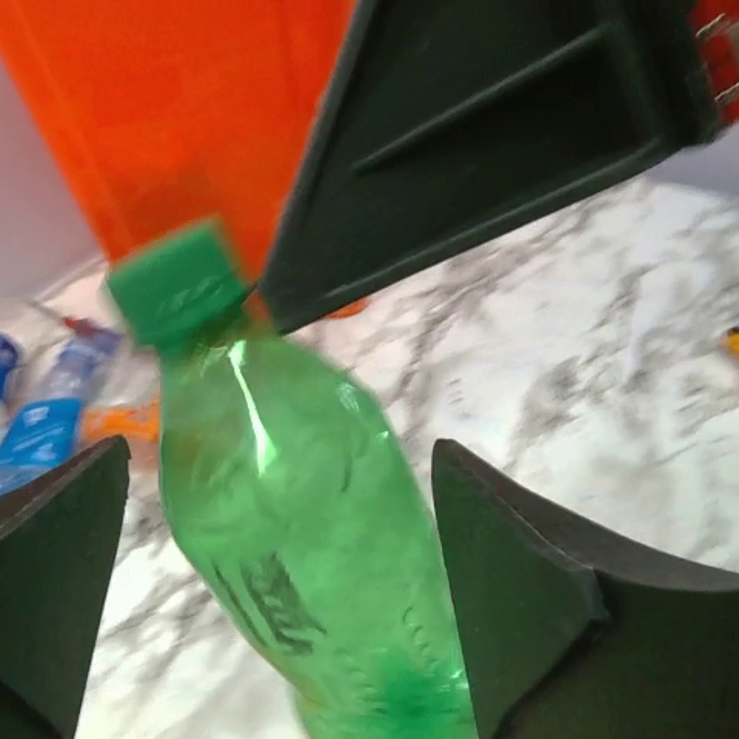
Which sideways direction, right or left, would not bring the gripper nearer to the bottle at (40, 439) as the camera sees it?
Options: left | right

right

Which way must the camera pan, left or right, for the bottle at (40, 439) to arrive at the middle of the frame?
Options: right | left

left

